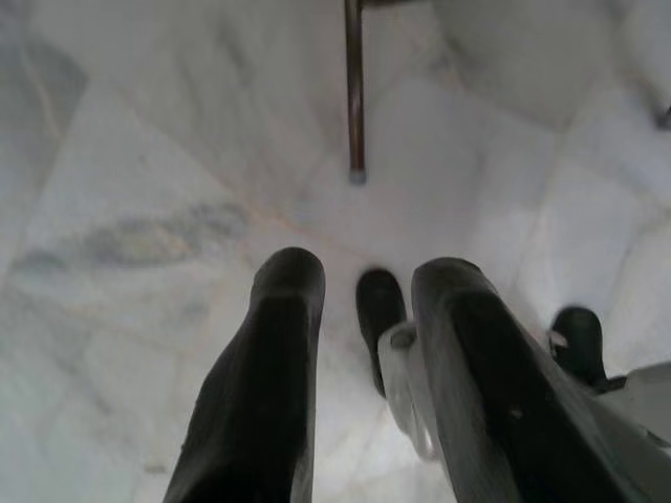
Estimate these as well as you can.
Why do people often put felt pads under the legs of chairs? Felt pads help stop the chair legs from scratching the floor and make them quieter to move.
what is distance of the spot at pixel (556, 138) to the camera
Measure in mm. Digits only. 628
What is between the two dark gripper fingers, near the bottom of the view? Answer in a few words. A dark shoe tip
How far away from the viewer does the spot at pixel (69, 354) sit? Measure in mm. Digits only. 649
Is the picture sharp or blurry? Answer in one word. Blurry
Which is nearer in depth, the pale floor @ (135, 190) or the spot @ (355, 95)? spot @ (355, 95)
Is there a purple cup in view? No, there is no purple cup in view.
